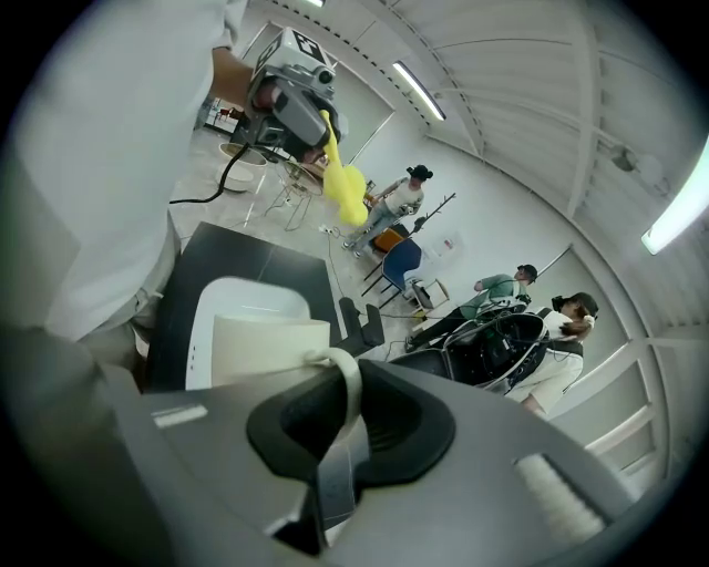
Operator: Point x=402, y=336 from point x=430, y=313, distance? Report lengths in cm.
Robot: approx. 59.2 cm
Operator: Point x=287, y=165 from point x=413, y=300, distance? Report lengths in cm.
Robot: approx. 403.4 cm
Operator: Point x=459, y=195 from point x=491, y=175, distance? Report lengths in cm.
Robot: approx. 72.7 cm
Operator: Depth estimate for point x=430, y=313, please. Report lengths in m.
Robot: approx. 2.350 m
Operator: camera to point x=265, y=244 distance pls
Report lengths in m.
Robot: approx. 0.535 m
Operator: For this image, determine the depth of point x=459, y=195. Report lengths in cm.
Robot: approx. 269.3 cm
